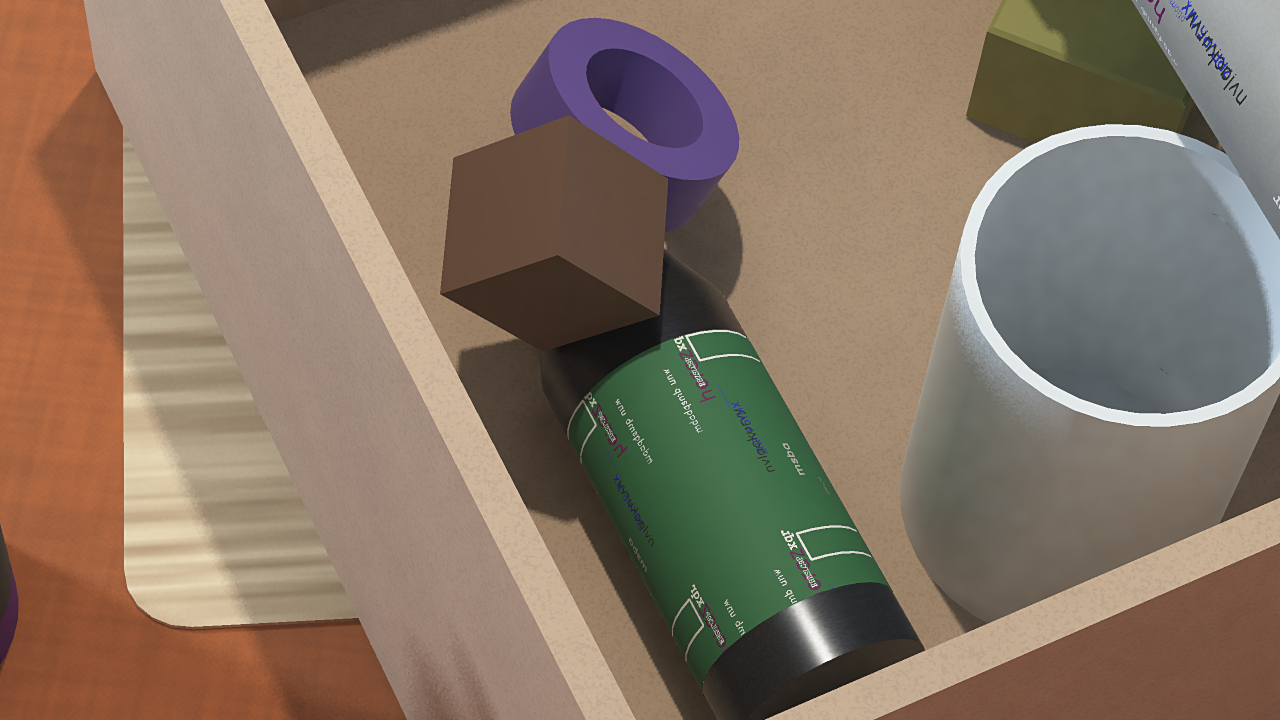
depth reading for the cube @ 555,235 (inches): 27
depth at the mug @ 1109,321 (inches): 29
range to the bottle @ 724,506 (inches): 27
